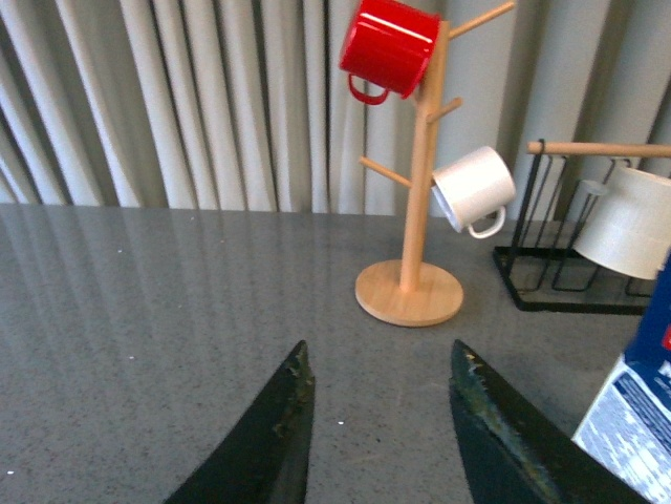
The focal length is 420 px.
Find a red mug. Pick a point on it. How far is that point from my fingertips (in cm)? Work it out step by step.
Where the fingertips would meet: at (372, 346), depth ≈ 10.2 cm
Red mug: at (389, 47), depth ≈ 33.2 cm
Ahead = object depth − fingertip depth = 33.2 − 10.2 = 23.0 cm
Right of the fingertips ≈ 3.4 cm
Down from the fingertips ≈ -18.9 cm
Distance = √(ahead² + right² + down²) = √(23.0² + 3.4² + (-18.9)²) = 30.0 cm
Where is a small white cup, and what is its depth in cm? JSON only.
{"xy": [474, 189], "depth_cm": 41.2}
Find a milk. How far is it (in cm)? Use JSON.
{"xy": [629, 415], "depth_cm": 24.7}
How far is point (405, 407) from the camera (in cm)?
35.9
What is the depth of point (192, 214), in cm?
71.8
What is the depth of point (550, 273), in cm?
54.6
